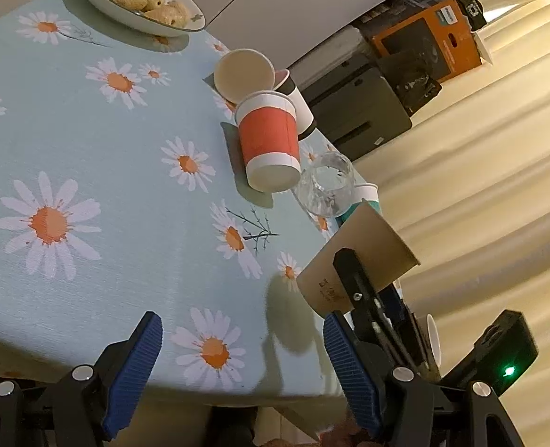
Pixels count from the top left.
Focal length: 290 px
From this vantage point, how far off is the tablecloth @ 7,153?
A: 3.1 cm
B: 6.0 cm
C: 11.6 cm
D: 22.2 cm
C

i need the depth for the spot at pixel 413,200
A: 120.7 cm
B: 85.5 cm
C: 60.6 cm
D: 170.3 cm
A

Is the spot at pixel 88,166 more distant from the camera than 26 cm?
A: No
B: Yes
A

The spot at pixel 88,166 and the tablecloth @ 7,153: distance?
A: 5.9 cm
B: 0.6 cm
C: 1.3 cm
D: 2.8 cm
A

Which is closer: the spot at pixel 222,275, the spot at pixel 8,131?
A: the spot at pixel 222,275
B: the spot at pixel 8,131
B

